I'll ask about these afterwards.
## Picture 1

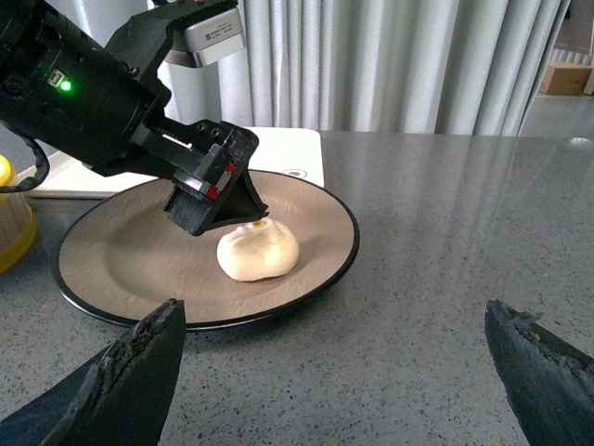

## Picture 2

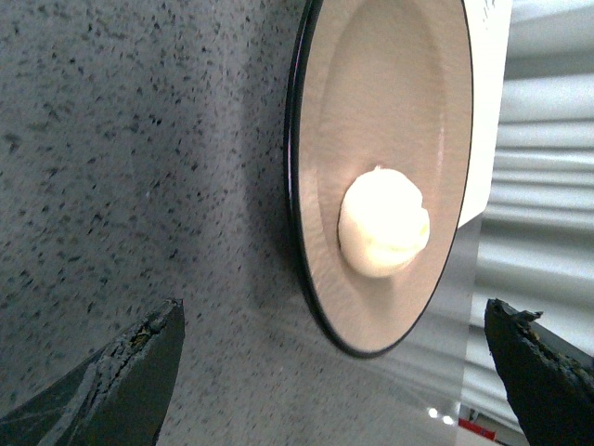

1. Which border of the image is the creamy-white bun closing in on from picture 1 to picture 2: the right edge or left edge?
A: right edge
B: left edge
A
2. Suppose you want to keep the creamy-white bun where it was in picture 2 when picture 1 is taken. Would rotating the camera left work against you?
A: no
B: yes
A
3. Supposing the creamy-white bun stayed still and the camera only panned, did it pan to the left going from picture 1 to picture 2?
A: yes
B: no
A
